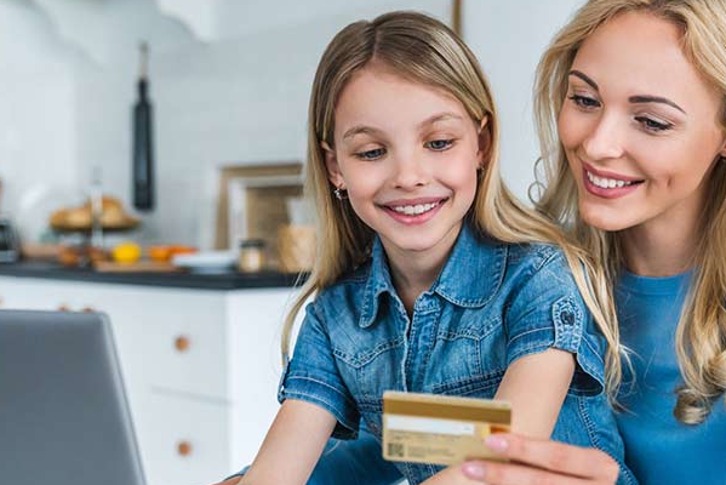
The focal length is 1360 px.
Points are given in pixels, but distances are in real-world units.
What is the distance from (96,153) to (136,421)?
1713mm

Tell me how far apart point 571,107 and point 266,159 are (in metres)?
2.38

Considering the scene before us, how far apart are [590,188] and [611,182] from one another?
3 cm

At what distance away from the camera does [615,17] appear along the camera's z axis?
1356mm

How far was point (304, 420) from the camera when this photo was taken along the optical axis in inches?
53.2

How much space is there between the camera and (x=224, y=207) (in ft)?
13.0

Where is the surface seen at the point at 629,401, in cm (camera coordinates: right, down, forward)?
(28, 17, 143)

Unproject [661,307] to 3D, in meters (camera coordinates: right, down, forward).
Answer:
(0.31, 0.07, 1.42)

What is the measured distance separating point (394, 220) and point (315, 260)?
6.2 inches

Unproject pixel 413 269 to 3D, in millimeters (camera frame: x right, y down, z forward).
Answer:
(52, 28, 1389)

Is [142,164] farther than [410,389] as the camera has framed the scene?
Yes

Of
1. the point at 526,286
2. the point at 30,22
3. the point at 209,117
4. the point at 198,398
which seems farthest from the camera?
the point at 30,22

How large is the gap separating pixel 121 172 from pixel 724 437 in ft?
11.3

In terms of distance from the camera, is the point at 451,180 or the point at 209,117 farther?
the point at 209,117

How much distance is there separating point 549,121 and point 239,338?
1517mm

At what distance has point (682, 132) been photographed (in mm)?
1334

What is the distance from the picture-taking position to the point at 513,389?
121 centimetres

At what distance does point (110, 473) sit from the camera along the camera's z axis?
83cm

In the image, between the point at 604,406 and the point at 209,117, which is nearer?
the point at 604,406

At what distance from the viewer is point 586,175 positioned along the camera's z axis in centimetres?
138

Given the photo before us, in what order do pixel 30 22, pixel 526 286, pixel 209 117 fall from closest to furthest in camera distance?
1. pixel 526 286
2. pixel 209 117
3. pixel 30 22

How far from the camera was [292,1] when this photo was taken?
11.8ft

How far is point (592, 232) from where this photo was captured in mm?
1474
